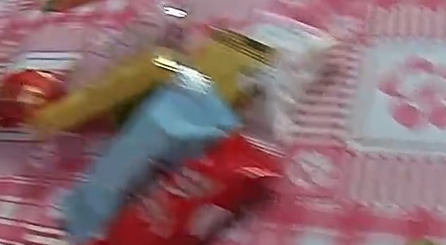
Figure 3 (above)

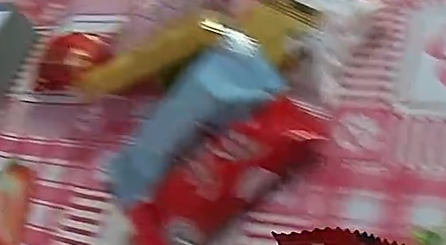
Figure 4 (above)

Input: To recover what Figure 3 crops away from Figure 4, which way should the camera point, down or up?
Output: Down
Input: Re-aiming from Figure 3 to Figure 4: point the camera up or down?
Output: Down
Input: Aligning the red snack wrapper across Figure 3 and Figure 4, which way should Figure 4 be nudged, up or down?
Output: Down
